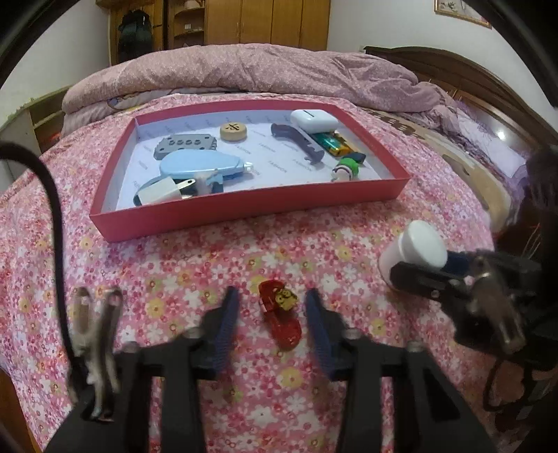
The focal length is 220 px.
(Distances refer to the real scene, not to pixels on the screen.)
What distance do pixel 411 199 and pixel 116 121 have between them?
57.6 cm

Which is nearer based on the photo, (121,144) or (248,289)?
(248,289)

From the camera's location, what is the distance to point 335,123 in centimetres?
23.0

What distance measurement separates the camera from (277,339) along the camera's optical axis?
113mm

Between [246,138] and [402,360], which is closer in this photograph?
[402,360]

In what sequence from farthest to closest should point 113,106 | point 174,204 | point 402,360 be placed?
point 113,106, point 174,204, point 402,360

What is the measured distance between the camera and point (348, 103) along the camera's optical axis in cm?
44.8

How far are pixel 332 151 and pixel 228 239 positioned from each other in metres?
0.160

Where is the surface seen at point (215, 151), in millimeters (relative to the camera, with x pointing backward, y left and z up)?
(-182, 51, 80)

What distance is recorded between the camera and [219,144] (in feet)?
0.697

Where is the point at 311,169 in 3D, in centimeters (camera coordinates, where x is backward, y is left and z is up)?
(-20.5, -4.2, 7.0)

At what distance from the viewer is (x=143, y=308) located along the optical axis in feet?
0.368

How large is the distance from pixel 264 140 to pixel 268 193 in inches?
4.69

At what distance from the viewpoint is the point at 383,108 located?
1.983 feet

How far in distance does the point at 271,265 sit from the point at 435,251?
117mm

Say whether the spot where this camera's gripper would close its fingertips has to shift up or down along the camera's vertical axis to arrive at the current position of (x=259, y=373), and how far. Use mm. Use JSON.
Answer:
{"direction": "down", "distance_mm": 39}

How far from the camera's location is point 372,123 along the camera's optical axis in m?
0.381

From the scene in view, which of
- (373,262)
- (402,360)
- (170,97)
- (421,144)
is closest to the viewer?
(402,360)

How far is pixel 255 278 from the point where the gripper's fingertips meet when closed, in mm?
13

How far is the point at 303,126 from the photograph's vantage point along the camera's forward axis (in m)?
0.220

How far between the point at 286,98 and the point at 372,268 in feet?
1.559

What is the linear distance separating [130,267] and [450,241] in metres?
0.304

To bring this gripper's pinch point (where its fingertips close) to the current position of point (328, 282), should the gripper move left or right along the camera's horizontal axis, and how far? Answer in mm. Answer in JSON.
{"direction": "right", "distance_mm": 39}

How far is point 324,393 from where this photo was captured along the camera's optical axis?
3.76 inches

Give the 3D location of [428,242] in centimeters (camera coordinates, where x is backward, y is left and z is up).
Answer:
(-11.8, -11.0, -0.3)

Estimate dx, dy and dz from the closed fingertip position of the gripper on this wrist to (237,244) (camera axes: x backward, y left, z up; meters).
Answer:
(-0.016, 0.022, 0.031)
